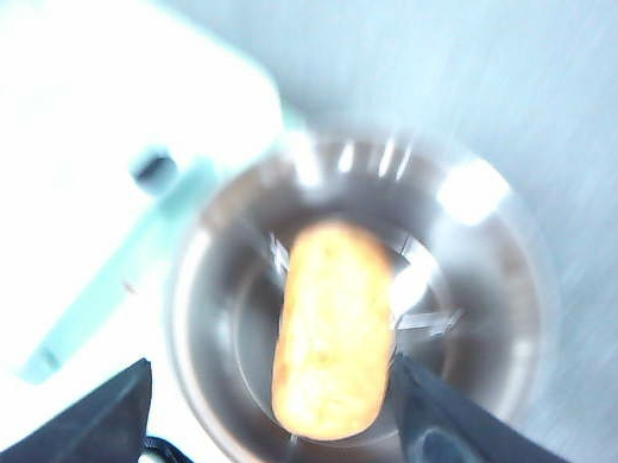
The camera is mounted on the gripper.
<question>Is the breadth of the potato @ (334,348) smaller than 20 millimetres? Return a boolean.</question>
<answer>false</answer>
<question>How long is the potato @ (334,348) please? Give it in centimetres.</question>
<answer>9.3</answer>
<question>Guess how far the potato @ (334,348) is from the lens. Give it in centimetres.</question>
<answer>21.2</answer>
